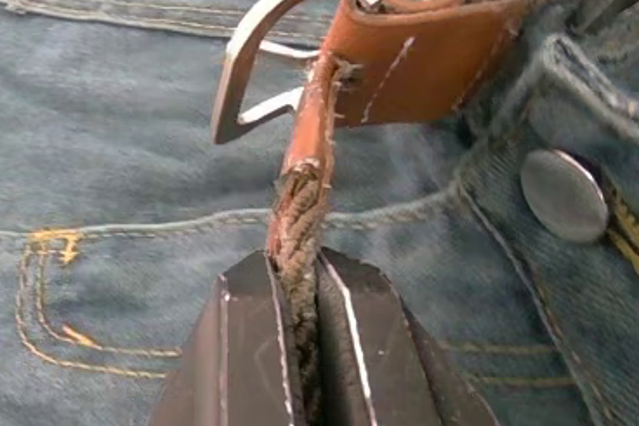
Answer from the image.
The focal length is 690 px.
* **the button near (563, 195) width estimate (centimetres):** 1.9
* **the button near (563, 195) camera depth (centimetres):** 11.2
